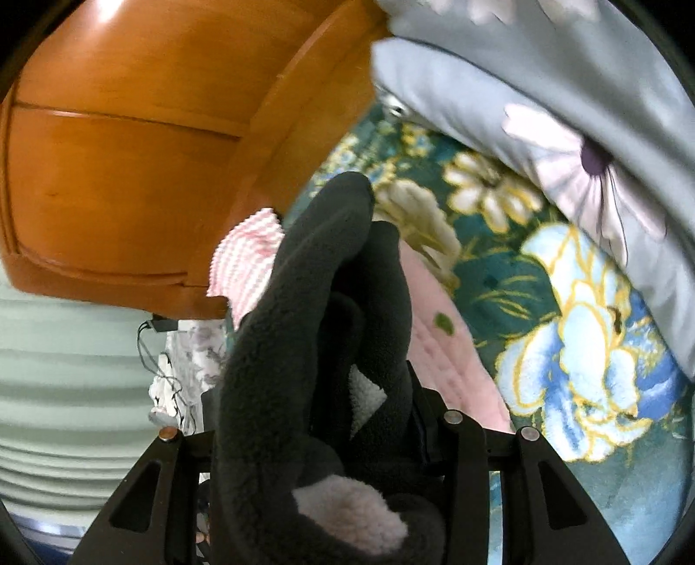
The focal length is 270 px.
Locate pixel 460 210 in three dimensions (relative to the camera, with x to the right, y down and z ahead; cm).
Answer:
(10.3, -7.8, 21.9)

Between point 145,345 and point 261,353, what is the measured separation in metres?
1.131

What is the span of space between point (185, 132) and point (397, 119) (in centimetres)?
25.8

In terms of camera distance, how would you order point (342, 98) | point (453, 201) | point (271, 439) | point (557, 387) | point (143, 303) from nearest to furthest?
point (271, 439)
point (557, 387)
point (453, 201)
point (342, 98)
point (143, 303)

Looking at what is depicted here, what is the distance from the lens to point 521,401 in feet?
0.570

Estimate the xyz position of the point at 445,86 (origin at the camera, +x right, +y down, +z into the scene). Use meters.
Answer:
(0.076, -0.164, 0.151)

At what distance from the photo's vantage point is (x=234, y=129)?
10.68 inches

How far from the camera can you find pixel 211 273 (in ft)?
1.548

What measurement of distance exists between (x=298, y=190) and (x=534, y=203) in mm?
346

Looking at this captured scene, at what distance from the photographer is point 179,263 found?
0.422 meters

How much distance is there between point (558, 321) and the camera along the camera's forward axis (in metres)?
0.159

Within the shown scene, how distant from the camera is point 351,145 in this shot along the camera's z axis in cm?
32.3

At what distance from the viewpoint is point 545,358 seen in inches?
6.45

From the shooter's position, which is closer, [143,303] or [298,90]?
[298,90]

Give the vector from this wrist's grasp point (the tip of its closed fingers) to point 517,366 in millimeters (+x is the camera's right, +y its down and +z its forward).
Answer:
(137, 22, 51)

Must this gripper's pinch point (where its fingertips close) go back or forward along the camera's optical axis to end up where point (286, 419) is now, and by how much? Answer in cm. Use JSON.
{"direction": "back", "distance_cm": 7.4}

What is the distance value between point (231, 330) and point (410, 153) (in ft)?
1.584

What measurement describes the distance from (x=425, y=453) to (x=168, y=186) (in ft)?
1.337

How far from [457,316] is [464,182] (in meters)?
0.126

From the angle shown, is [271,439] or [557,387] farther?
[557,387]

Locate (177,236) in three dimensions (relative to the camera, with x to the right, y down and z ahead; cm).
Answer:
(-28.7, -9.9, 37.3)

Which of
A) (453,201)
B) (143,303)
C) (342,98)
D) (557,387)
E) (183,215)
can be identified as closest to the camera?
(557,387)

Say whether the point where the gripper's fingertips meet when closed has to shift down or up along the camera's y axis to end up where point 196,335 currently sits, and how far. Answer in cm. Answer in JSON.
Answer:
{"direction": "down", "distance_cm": 5.9}

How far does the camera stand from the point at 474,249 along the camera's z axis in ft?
0.692

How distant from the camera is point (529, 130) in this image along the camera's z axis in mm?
117

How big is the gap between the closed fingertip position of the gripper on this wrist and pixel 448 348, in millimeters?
82

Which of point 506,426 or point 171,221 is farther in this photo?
point 171,221
